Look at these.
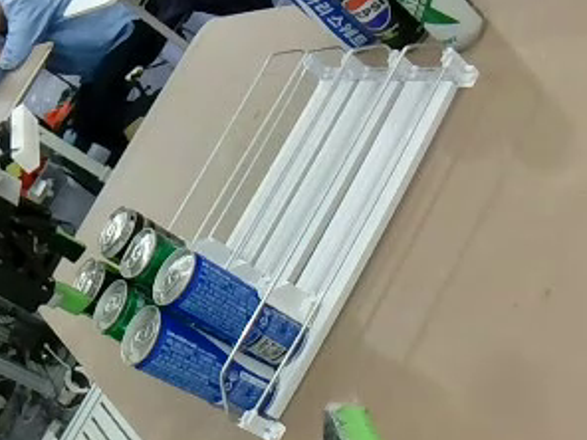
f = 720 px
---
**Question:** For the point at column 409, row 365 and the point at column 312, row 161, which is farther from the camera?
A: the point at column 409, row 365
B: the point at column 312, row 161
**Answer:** B: the point at column 312, row 161

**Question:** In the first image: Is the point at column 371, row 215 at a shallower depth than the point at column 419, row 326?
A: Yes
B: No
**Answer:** B: No

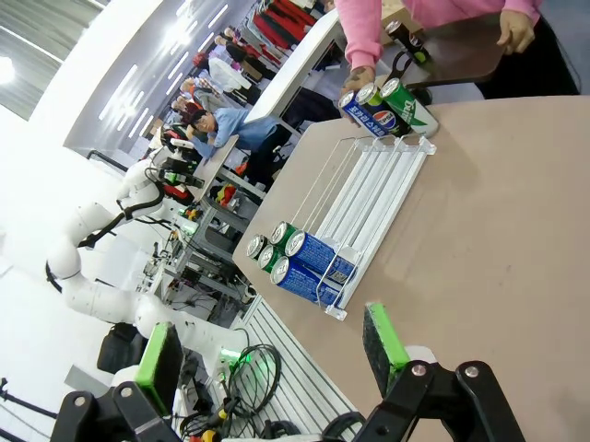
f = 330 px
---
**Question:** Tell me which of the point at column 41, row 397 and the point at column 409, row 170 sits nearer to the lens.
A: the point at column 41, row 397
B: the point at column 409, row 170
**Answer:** B: the point at column 409, row 170

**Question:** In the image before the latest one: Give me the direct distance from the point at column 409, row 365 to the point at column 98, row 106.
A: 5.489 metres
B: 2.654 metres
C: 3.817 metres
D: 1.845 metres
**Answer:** B: 2.654 metres

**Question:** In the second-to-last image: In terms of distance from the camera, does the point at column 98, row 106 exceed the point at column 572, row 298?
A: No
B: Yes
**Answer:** B: Yes

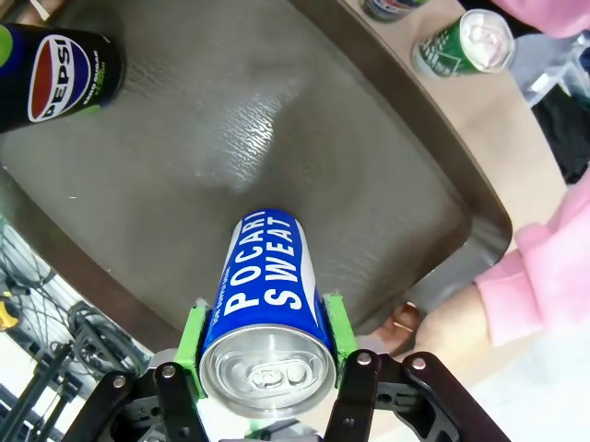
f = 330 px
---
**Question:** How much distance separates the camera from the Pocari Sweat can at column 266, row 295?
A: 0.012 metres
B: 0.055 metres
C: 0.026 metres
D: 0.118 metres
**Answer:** D: 0.118 metres

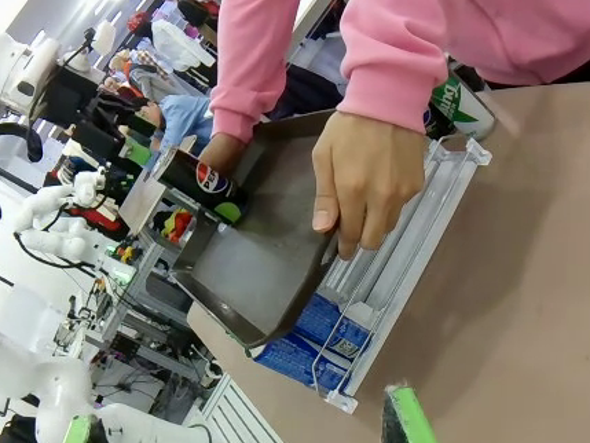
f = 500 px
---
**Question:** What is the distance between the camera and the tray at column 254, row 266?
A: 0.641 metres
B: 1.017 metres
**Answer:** A: 0.641 metres

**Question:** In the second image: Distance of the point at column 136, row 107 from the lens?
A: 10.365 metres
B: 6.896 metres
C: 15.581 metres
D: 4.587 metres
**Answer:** D: 4.587 metres

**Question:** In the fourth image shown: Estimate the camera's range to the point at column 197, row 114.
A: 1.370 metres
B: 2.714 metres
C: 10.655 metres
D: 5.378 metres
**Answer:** B: 2.714 metres

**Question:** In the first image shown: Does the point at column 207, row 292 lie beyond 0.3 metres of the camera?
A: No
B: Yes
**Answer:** B: Yes

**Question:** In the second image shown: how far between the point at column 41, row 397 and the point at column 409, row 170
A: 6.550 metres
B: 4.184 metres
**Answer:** B: 4.184 metres

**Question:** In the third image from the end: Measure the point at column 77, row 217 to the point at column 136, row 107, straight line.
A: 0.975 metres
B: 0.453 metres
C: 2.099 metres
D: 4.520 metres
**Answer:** D: 4.520 metres

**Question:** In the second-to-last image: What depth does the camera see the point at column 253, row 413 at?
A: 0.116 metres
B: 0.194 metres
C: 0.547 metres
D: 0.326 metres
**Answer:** A: 0.116 metres

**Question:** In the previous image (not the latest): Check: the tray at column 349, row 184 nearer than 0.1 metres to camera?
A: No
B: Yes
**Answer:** A: No

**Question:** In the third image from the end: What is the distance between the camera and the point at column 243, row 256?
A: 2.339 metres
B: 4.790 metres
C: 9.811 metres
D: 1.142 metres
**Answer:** D: 1.142 metres

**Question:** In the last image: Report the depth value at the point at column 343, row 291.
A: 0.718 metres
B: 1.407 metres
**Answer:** A: 0.718 metres

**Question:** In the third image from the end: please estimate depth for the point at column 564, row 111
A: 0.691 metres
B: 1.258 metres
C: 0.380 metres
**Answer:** C: 0.380 metres

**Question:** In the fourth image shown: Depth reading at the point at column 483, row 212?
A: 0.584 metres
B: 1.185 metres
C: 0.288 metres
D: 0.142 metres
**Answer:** A: 0.584 metres

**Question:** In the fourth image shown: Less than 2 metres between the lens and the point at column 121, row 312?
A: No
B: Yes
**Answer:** A: No

